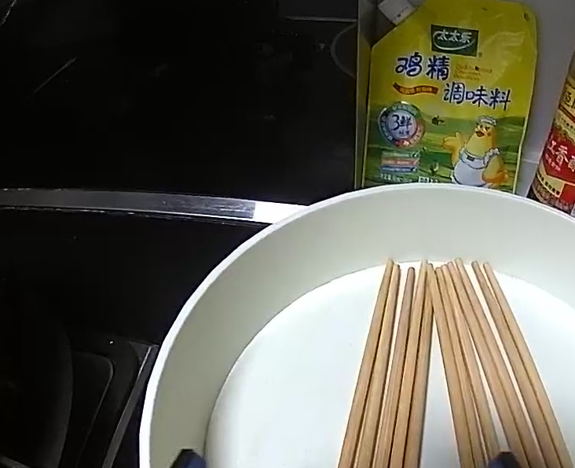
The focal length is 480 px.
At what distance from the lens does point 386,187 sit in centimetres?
27.8

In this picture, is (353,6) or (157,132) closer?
(353,6)

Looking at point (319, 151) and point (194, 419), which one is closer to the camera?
point (194, 419)

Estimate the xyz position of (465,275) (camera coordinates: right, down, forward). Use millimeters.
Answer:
(113, 24, 292)

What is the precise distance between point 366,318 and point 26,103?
1.158ft

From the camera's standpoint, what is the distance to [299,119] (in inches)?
13.05

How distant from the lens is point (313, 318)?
0.28m

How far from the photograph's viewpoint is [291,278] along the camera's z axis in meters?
0.28

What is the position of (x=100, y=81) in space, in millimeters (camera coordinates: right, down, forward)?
(-148, -125, 350)

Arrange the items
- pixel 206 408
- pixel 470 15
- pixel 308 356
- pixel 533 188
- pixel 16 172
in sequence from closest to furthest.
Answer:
1. pixel 206 408
2. pixel 308 356
3. pixel 470 15
4. pixel 533 188
5. pixel 16 172

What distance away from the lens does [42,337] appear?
0.885 feet

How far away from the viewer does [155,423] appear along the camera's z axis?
0.19 m

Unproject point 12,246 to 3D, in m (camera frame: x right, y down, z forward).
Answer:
(-0.264, -0.001, 0.411)

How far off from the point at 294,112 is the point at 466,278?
0.527ft

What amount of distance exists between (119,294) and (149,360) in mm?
72

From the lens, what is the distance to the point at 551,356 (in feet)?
0.82

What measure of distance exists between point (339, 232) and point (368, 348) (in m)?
0.07

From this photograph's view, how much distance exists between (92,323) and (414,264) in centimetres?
23.1

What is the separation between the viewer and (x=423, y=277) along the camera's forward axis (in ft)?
0.96

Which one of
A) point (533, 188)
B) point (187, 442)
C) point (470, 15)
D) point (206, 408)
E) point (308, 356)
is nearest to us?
point (187, 442)

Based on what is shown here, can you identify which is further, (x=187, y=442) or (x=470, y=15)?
(x=470, y=15)

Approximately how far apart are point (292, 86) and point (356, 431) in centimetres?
22.1

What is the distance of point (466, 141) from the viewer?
1.153 feet
